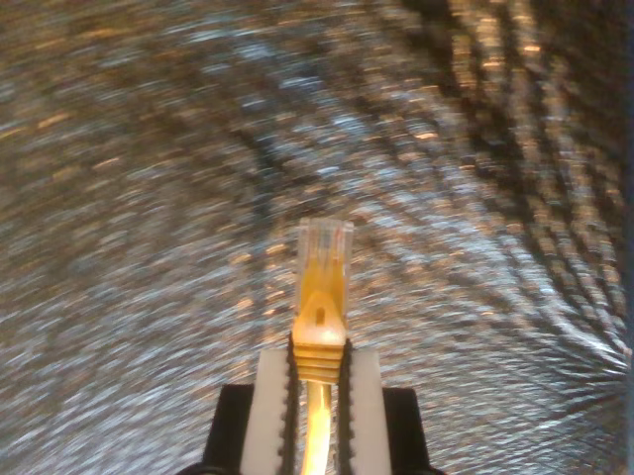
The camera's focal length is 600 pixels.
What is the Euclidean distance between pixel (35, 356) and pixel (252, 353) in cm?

approx 8.1 centimetres

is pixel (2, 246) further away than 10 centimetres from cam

yes

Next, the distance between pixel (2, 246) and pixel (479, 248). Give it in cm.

That's roughly 17.1 centimetres.

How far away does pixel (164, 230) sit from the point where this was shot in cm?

Looks like 21.2 centimetres.

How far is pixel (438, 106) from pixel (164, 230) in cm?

Best guess: 10.3 centimetres.

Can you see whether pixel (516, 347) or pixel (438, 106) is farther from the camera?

Pixel (516, 347) is farther.

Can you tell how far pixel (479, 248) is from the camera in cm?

It's 23.1 centimetres away.

